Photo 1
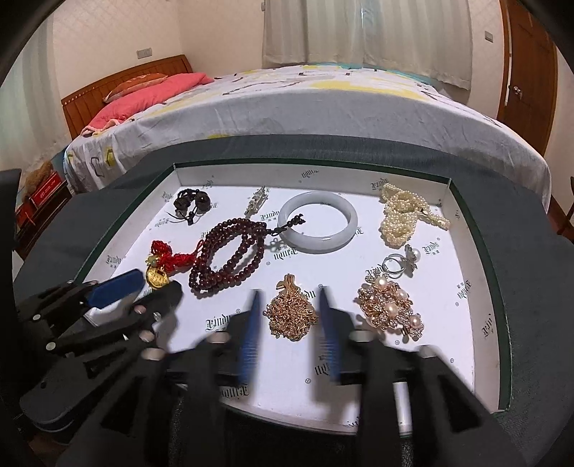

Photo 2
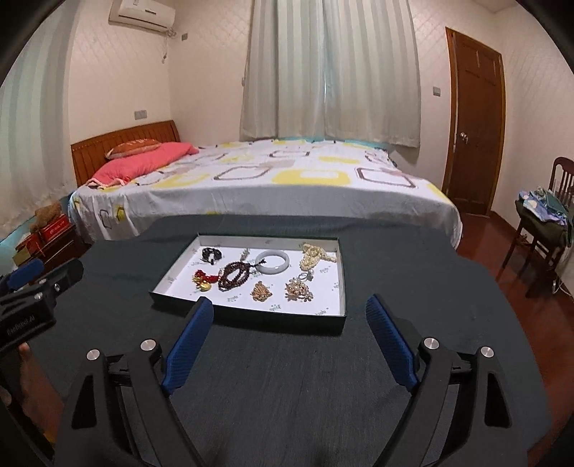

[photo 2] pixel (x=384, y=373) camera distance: 23 cm.
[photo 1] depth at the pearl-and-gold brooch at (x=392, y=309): 12 cm.
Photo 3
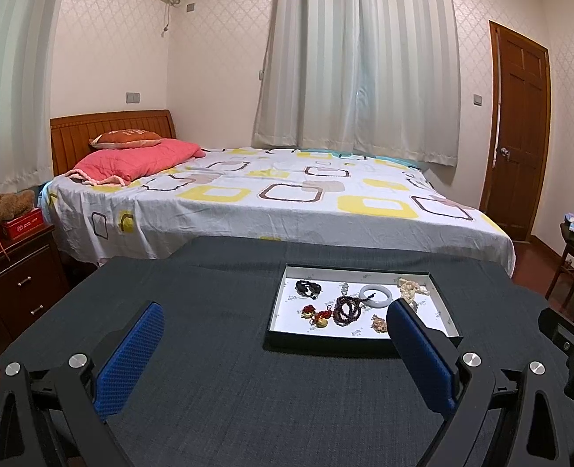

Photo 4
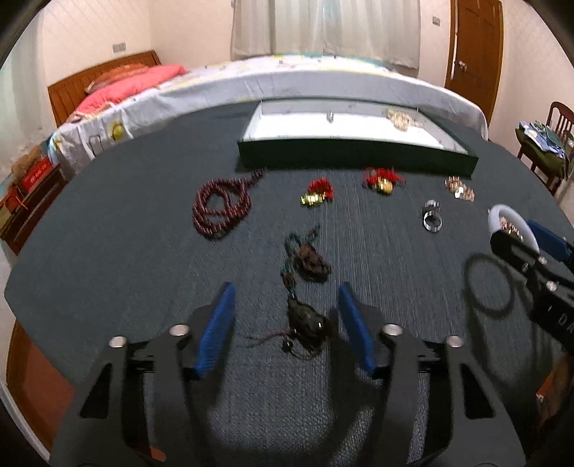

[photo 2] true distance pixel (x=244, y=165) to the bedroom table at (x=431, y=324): 98 cm.
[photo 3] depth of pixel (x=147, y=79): 177 cm.
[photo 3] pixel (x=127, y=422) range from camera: 24 cm.
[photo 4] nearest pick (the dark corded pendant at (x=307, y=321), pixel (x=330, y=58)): The dark corded pendant at (x=307, y=321).
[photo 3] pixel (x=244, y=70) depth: 194 cm.
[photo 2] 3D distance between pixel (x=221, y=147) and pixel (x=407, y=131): 170 cm.
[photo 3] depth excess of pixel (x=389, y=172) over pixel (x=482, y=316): 109 cm.
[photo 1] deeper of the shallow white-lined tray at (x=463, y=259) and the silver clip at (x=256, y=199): The silver clip.
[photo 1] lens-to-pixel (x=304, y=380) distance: 11 cm.
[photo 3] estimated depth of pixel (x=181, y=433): 24 cm.
